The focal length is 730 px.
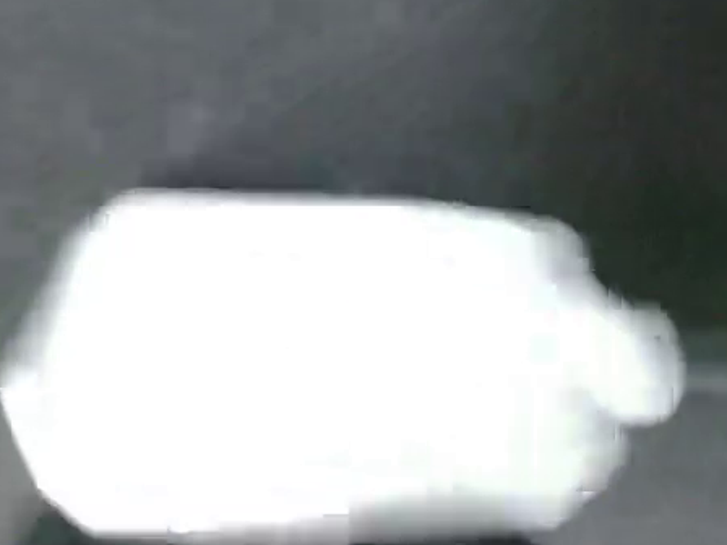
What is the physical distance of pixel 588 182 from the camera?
70 mm

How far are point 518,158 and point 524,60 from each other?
0.010 metres

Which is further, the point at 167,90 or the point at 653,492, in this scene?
the point at 653,492

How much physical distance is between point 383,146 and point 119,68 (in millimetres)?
23

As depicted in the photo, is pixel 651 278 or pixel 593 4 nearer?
pixel 593 4

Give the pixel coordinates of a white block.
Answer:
[323, 367]

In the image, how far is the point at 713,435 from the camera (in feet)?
0.365

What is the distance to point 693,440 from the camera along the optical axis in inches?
4.45

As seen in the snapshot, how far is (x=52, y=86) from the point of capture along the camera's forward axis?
61 millimetres

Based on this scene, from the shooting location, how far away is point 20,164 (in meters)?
0.068

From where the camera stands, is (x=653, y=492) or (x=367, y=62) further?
(x=653, y=492)

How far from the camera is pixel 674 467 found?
121mm

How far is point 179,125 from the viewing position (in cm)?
6.4

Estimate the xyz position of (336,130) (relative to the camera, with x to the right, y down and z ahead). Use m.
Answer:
(-0.002, -0.012, 0.065)

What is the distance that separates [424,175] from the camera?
6.9 cm

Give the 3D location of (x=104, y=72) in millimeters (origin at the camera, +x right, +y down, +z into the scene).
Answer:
(-21, -17, 60)
